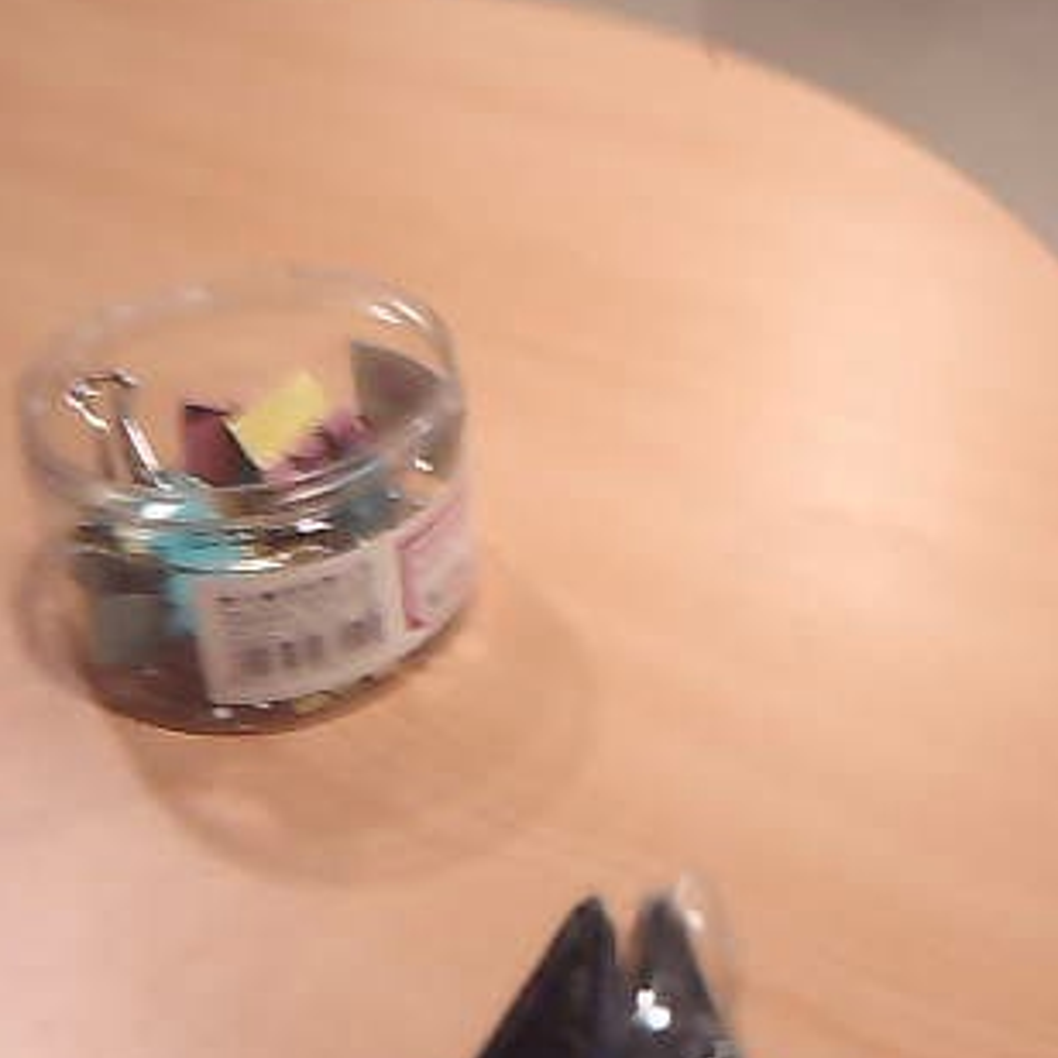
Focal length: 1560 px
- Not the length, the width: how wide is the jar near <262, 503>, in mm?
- 90 millimetres
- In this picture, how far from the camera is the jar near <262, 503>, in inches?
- 13.3 inches
